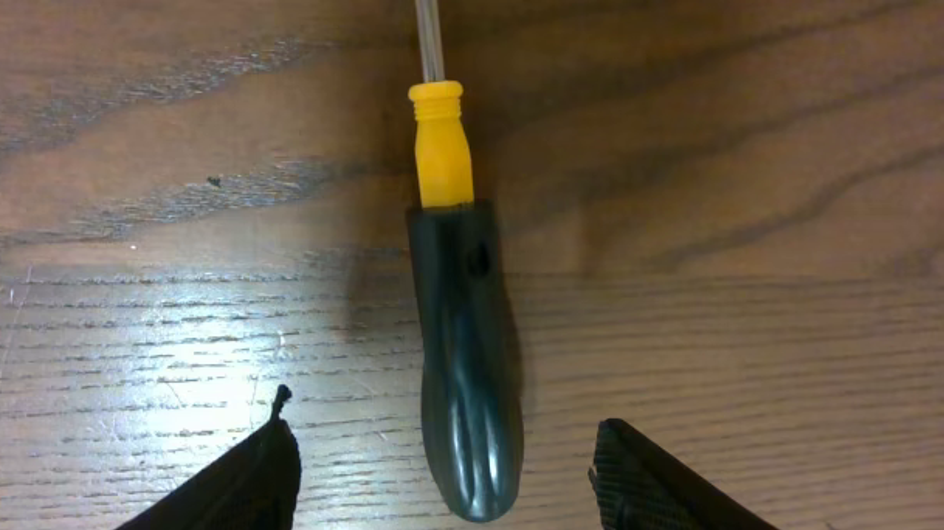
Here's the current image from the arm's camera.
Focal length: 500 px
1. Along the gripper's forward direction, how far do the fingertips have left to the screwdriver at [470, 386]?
1.7 centimeters
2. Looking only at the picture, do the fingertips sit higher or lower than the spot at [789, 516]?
Higher
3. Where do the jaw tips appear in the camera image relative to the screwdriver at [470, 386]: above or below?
Below
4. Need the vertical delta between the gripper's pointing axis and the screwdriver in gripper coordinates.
Up 0.5 centimeters
